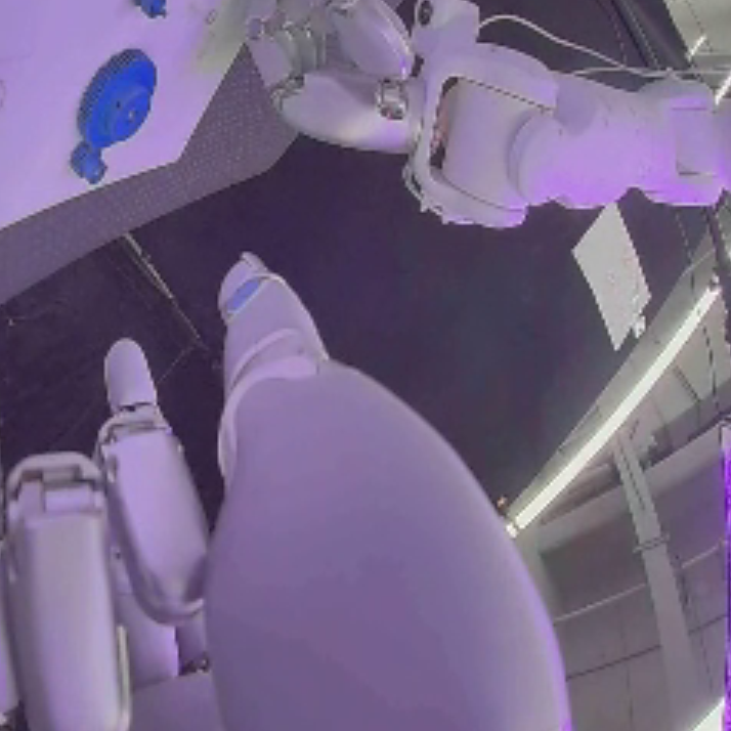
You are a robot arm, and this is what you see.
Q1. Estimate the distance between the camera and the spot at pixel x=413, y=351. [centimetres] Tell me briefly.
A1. It's 116.7 centimeters away.

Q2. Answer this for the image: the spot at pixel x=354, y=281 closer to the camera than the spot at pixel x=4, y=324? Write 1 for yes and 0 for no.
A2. 0

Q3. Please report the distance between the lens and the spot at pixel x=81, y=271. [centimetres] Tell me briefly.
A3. It's 82.4 centimeters away.

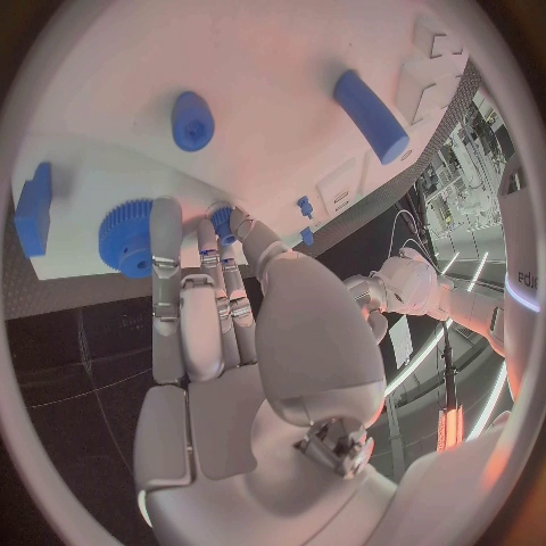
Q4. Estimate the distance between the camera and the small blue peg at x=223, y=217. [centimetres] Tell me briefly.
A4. It's 12.0 centimeters away.

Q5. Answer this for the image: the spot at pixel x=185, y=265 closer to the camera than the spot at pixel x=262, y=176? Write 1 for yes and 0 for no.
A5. 0

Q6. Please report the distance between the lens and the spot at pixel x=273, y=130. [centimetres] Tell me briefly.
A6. It's 6.6 centimeters away.

